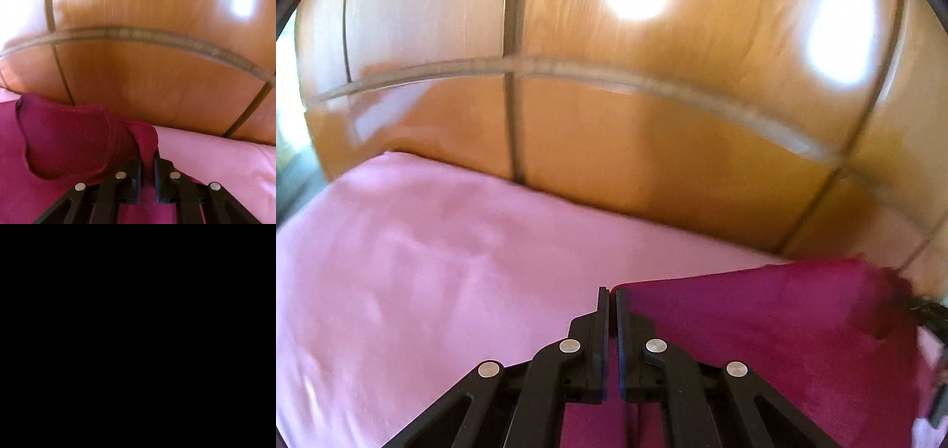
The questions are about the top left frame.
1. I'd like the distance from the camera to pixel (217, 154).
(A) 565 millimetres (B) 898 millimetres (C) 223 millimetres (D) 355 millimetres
C
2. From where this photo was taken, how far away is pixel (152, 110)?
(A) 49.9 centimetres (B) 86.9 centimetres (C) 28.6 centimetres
C
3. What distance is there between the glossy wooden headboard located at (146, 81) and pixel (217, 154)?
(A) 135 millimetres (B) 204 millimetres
B
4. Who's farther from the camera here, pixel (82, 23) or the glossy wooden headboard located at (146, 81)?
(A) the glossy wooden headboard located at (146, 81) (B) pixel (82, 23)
A
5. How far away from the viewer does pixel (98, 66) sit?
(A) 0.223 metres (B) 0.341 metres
A
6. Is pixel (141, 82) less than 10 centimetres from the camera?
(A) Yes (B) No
B
